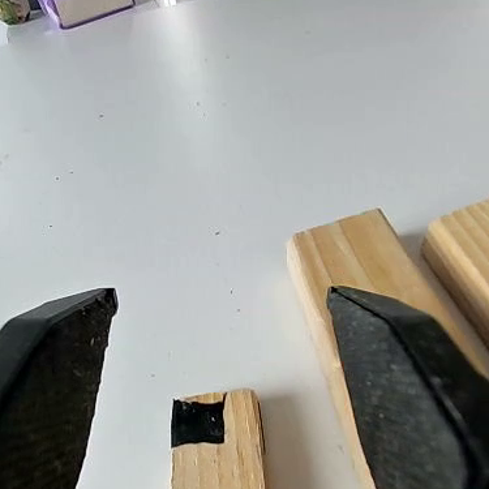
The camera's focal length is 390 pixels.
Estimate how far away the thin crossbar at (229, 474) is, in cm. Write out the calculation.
Real size ≈ 2.6 cm
Endpoints: (171, 474), (264, 474)
Size in the image = 264 - 171 = 93 px
Distance = focal length · real size / size in the image = 390 · 2.6 / 93 = 10.9 cm
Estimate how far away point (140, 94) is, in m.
0.328
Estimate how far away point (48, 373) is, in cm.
6.8
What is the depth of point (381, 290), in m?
0.131
